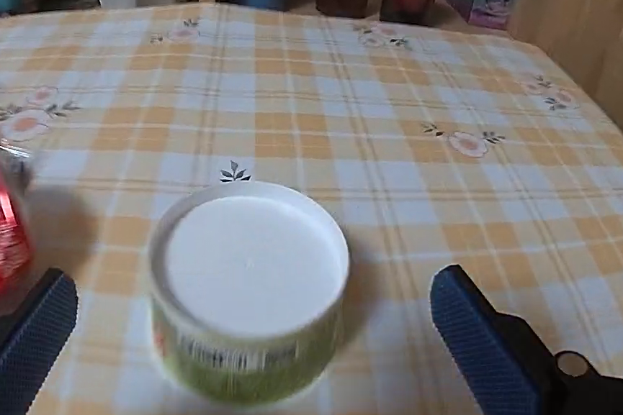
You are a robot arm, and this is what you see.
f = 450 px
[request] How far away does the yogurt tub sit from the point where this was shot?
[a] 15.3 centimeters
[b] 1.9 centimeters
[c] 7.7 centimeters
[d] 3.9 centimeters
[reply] a
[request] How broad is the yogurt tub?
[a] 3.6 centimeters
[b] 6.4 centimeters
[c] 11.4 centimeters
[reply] b
